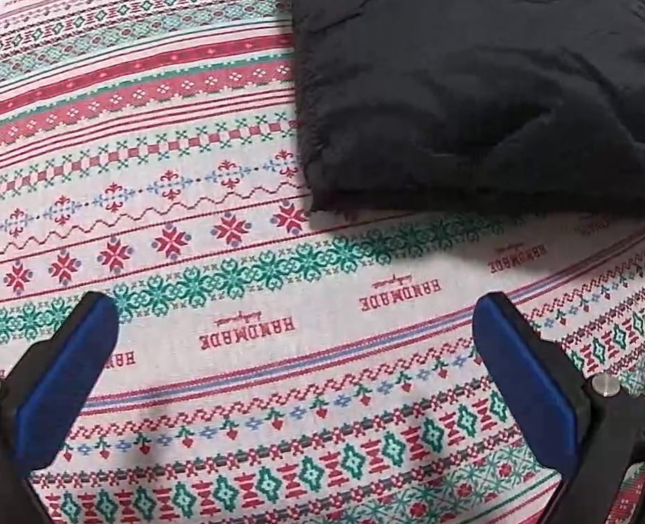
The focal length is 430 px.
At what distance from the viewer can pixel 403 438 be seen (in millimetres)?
178

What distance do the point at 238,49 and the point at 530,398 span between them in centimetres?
24.6

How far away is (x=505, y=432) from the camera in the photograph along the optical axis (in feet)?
0.604

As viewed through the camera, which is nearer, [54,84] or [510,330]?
[510,330]

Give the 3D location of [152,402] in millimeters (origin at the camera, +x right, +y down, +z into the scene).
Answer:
(-72, 64, 168)

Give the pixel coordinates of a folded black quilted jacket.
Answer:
(490, 40)

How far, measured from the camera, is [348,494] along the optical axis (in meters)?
0.166

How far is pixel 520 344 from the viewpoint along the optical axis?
101 mm

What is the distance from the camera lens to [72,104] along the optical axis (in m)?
0.210

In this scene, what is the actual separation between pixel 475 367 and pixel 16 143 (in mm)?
279

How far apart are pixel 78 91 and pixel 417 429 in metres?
0.264

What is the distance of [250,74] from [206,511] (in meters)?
0.235

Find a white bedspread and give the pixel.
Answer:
(34, 129)

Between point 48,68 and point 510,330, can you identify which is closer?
point 510,330

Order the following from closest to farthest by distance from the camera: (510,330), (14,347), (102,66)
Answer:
(510,330) → (14,347) → (102,66)

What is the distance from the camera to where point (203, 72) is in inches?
9.05

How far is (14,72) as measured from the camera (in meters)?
0.213

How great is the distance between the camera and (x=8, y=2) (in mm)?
235

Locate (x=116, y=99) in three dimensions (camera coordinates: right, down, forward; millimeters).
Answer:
(-121, -92, 215)
